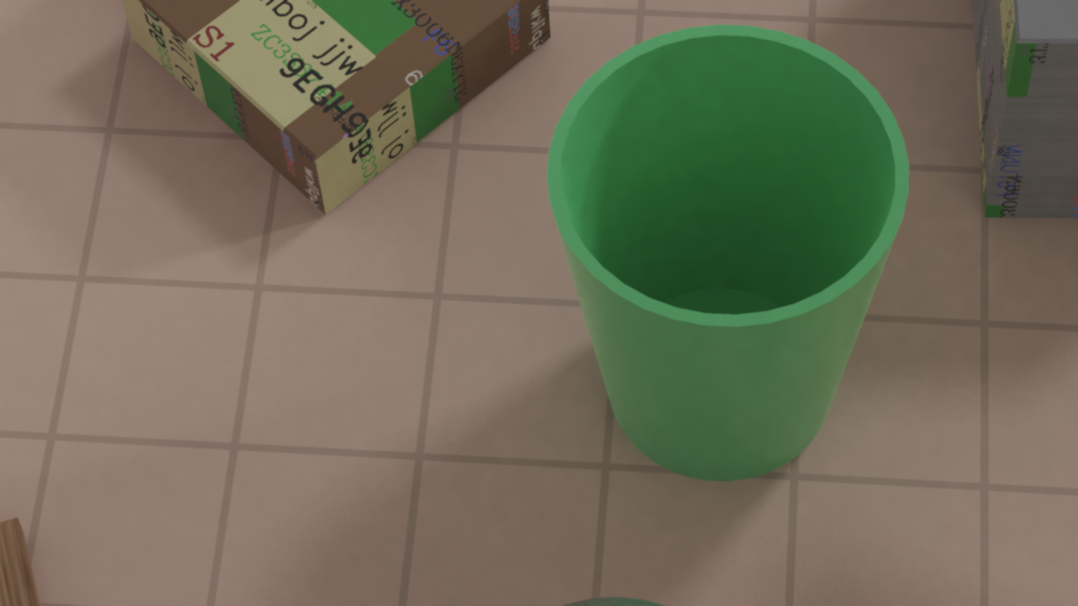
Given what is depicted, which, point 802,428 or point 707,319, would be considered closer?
point 707,319

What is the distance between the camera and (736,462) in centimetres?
68.5

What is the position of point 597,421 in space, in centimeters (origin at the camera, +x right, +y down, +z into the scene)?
(1.4, 2.9, 70.6)

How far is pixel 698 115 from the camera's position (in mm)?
668

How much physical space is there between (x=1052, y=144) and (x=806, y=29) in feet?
0.29

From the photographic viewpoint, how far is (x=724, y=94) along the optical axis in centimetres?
66.3

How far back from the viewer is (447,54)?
73.2 cm

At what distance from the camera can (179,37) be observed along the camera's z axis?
0.74 metres

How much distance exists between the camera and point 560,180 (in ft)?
2.07

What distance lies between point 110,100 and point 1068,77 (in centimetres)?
25.3

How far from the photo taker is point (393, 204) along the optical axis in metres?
0.74

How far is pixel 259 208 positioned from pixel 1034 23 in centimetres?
20.6

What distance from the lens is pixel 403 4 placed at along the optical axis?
740mm

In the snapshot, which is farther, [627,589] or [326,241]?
[326,241]

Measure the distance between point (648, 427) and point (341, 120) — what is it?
11.5cm

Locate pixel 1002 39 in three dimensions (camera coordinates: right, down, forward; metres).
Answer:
(0.112, -0.064, 0.694)

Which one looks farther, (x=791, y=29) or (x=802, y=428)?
(x=791, y=29)

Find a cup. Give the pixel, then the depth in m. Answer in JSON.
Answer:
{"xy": [728, 227], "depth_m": 0.701}
